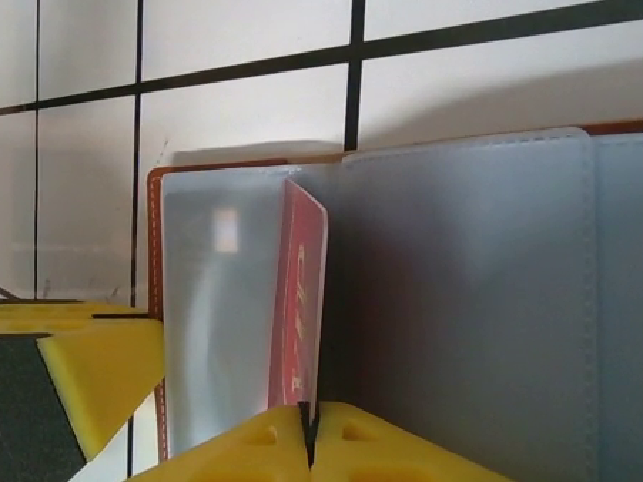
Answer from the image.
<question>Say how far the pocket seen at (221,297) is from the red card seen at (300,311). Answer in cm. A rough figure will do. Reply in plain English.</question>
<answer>I get 5 centimetres.</answer>
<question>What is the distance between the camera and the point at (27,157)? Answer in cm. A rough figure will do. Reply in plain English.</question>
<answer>Its depth is about 27 centimetres.</answer>
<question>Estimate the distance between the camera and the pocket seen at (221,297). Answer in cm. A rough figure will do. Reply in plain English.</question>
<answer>Depth: 15 centimetres.</answer>
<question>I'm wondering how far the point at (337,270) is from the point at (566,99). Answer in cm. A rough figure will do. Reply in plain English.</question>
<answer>About 5 centimetres, straight-line.</answer>
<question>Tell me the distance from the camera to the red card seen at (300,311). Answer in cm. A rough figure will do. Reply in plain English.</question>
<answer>I'd estimate 10 centimetres.</answer>
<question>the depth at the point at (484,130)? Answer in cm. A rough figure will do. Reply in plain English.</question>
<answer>Approximately 10 centimetres.</answer>
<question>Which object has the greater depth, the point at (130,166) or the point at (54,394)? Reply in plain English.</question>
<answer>Looks like the point at (130,166).</answer>
